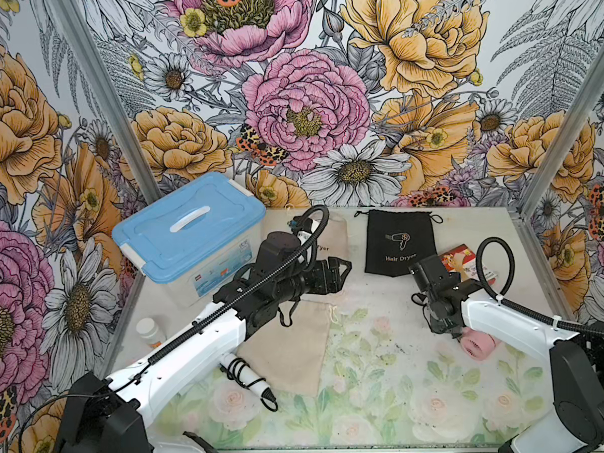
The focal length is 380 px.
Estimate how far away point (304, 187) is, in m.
1.22
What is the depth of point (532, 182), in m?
1.20
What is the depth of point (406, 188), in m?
1.23
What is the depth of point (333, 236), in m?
1.12
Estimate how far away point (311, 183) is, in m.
1.21
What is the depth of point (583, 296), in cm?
101.4
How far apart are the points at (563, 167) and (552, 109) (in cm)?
17.7
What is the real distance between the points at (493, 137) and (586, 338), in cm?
73.6
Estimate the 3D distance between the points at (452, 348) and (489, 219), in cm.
49.6
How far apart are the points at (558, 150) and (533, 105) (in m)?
0.16
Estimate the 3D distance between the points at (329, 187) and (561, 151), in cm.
67.2
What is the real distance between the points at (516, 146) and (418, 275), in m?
0.61
